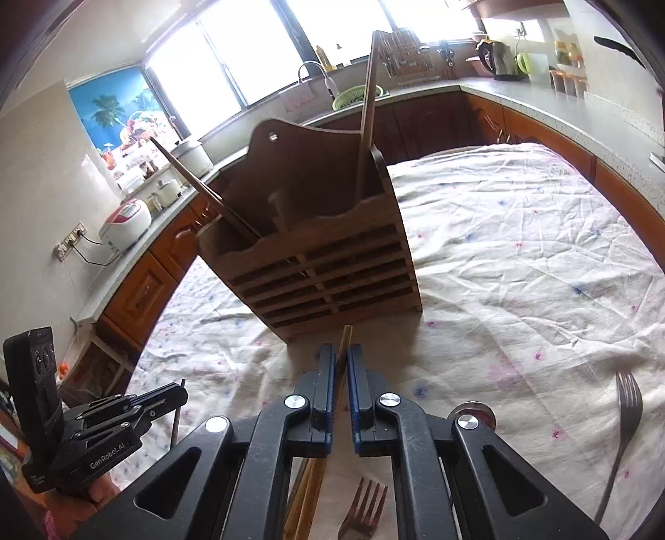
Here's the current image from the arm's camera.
Q1. If I'm looking through this camera, how far away is pixel (224,180), in cm? Leave out the unit.
A1. 139.6

Q2. Nearer to camera: pixel (259,361), or pixel (414,148)?
A2. pixel (259,361)

Q3. Does pixel (499,114) lie farther from the camera than pixel (449,347)?
A3. Yes

Q4. In this image, which is closer: pixel (354,110) or pixel (294,268)?
A4. pixel (294,268)

Q5. Estimate the true distance between pixel (294,268) and pixel (354,110). Use cm. Leave out the unit.
A5. 117.7

Q6. I need the actual distance from pixel (499,114) to pixel (259,361), not the on-screen one. Use cm. Leave out the unit.
A6. 90.2

Q7. Quick check: how far is pixel (224,180) from pixel (449,347), in cm? Leave out the unit.
A7. 161.1

